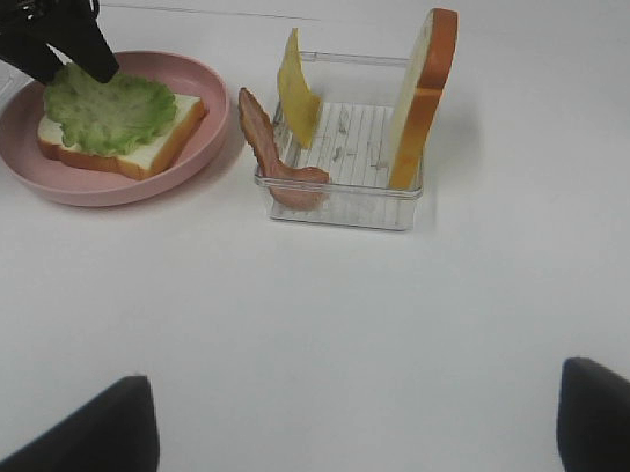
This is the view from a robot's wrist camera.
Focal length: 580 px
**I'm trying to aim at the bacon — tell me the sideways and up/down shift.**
Left 6.3 centimetres; up 0.5 centimetres.

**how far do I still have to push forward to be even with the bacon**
About 35.6 centimetres.

